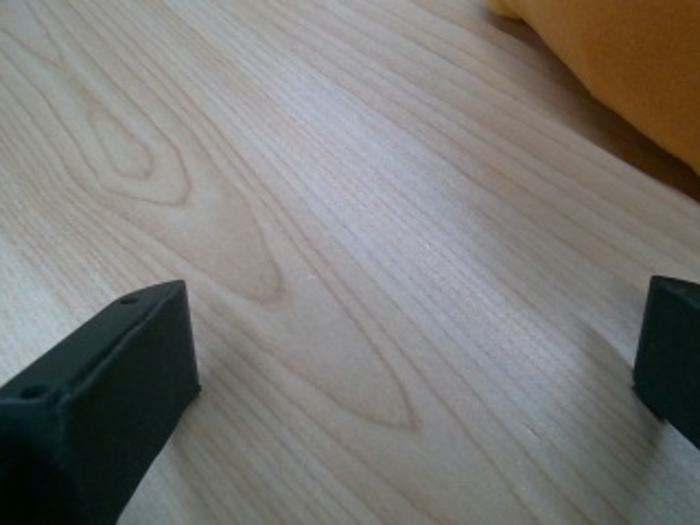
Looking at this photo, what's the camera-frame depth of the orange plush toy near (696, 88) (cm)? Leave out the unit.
9.1
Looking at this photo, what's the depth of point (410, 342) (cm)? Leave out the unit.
10.2
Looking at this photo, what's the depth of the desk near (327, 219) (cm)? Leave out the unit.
11.7
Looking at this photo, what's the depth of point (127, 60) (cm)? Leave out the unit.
14.6
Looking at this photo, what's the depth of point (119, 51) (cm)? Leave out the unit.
14.8
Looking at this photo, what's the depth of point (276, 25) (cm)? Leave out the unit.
15.1
